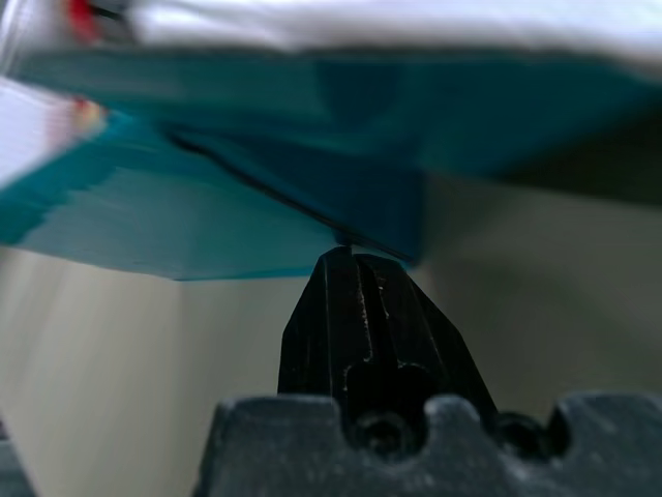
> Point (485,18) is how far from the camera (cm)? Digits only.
7.5
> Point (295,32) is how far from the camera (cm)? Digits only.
7.3
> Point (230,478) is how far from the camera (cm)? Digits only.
4.4
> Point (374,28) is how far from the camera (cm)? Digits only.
7.3
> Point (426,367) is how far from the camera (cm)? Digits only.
6.0
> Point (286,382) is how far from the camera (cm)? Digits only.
6.0
